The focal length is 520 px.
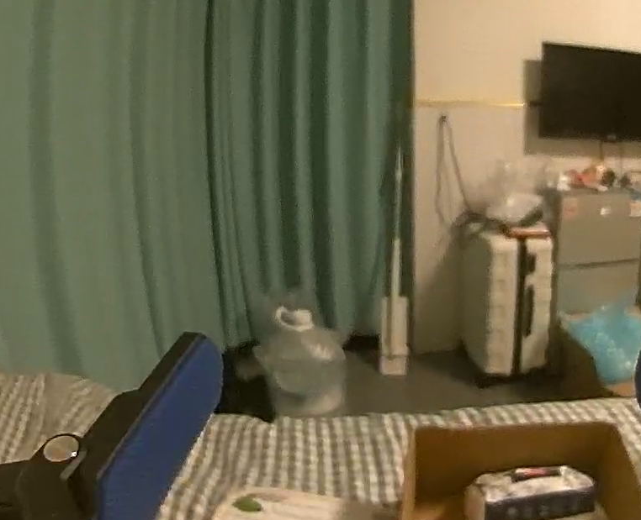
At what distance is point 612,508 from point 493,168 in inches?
75.91

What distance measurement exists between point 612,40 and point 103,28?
2132mm

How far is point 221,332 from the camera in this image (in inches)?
93.68

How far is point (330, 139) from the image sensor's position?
7.303ft

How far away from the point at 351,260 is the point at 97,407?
1736 mm

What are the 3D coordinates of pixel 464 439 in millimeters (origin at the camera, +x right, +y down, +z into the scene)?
(140, 188, 497)

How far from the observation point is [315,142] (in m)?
2.280

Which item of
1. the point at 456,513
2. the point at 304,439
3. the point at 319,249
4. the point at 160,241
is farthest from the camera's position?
the point at 319,249

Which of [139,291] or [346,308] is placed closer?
[139,291]

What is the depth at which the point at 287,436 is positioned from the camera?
0.684 m

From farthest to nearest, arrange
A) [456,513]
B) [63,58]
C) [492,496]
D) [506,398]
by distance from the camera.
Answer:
[506,398] → [63,58] → [456,513] → [492,496]

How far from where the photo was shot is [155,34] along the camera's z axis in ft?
5.192

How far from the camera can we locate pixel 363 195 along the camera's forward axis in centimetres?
229.3

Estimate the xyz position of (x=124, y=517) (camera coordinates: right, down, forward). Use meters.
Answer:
(-0.035, 0.044, 0.076)

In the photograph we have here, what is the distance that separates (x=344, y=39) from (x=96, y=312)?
5.103ft

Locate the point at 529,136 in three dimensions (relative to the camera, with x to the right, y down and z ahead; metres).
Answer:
(0.919, -0.543, 2.122)

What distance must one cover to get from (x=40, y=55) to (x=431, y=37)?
1665 mm

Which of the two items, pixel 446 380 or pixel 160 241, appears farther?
pixel 446 380

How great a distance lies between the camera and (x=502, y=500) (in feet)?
1.398

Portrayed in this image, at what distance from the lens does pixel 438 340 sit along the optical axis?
93.95 inches

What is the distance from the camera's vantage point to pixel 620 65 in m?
1.940

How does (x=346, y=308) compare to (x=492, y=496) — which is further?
(x=346, y=308)

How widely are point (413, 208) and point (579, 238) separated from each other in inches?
29.31
